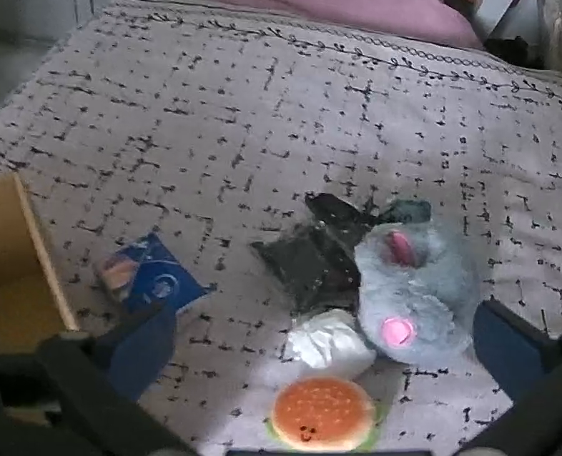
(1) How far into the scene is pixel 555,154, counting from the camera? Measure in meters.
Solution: about 0.481 m
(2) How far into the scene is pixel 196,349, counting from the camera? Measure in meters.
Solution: about 0.339 m
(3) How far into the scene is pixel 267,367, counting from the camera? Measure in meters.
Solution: about 0.334 m
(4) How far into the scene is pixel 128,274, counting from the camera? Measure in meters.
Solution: about 0.349 m
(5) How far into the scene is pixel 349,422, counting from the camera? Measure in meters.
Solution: about 0.273 m
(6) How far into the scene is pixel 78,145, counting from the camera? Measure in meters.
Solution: about 0.448 m
